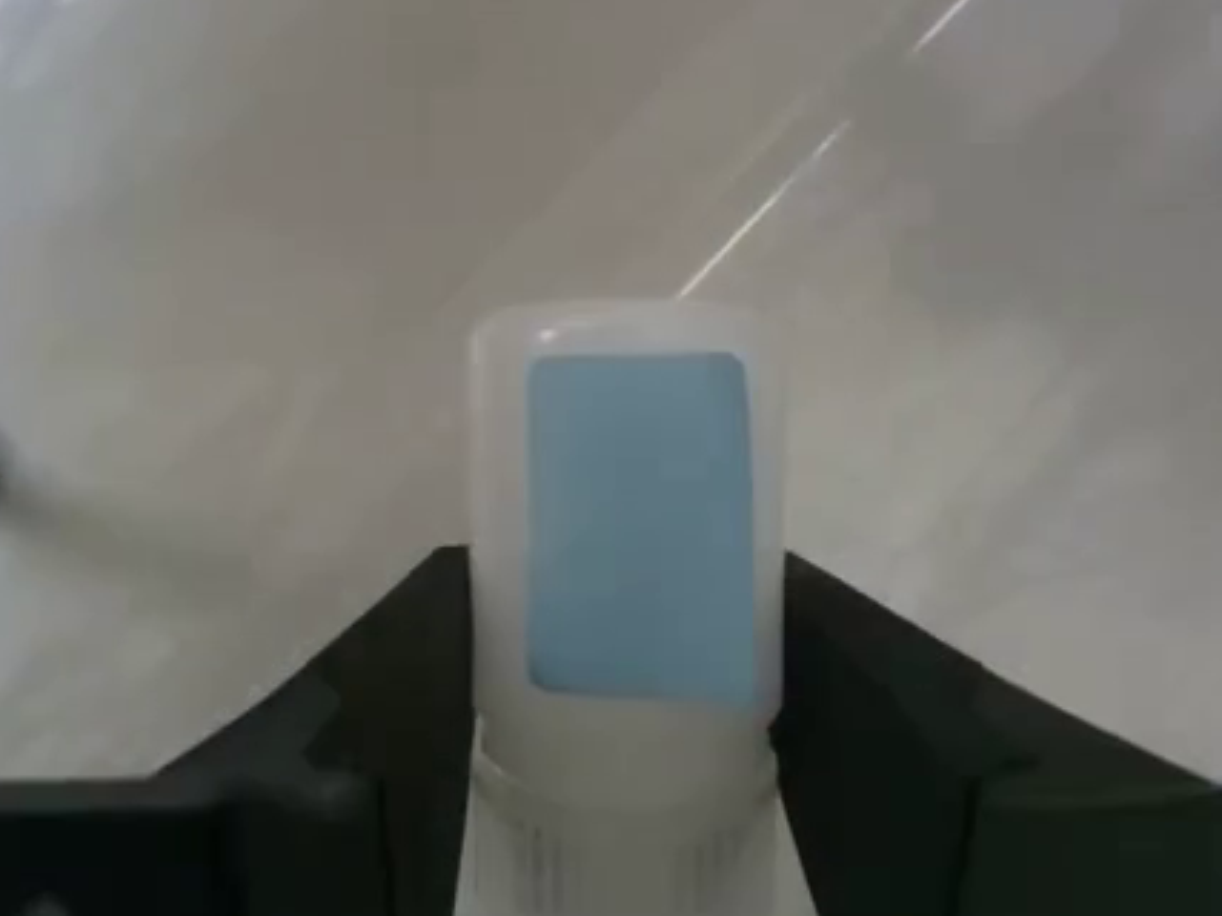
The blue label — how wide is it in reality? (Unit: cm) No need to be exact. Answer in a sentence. The blue label is approximately 2 cm in width.
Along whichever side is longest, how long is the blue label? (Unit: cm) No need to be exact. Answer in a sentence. Tip to tip, the blue label measures about 3 cm.
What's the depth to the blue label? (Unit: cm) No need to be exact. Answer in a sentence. Relative to the camera, the blue label sits at a depth of 8 cm.
